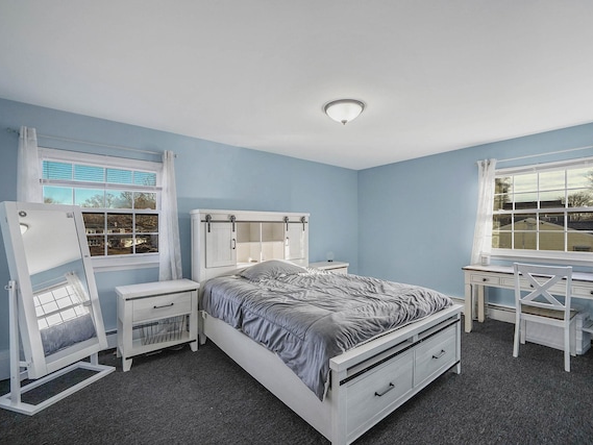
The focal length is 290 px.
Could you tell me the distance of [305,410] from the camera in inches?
73.0

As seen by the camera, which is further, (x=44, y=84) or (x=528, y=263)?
(x=528, y=263)

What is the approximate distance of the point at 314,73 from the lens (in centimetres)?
216

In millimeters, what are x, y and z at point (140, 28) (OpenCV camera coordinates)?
(-902, -1122, 1716)

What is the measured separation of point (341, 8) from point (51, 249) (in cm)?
285

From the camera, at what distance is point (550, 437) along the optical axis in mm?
1731

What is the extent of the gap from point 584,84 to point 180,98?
11.1ft

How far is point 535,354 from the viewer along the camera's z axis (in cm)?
283

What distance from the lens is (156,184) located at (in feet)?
11.5

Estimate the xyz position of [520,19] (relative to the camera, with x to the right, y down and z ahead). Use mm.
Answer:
(1237, -1120, 1550)

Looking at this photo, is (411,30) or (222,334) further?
(222,334)

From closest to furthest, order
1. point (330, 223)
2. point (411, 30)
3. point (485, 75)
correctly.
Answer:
point (411, 30)
point (485, 75)
point (330, 223)

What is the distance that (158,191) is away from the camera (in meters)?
3.52

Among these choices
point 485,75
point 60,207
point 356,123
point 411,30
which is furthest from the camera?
point 356,123

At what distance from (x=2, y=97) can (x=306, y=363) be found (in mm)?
3439

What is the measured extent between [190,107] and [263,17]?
4.92 ft

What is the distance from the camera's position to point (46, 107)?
9.44 ft

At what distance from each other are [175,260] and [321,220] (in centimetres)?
258

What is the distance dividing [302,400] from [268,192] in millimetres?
3085

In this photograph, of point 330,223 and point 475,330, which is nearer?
point 475,330

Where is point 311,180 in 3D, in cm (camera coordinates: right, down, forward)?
(26, -72, 503)

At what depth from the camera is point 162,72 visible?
2203mm

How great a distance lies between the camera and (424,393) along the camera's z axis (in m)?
2.24
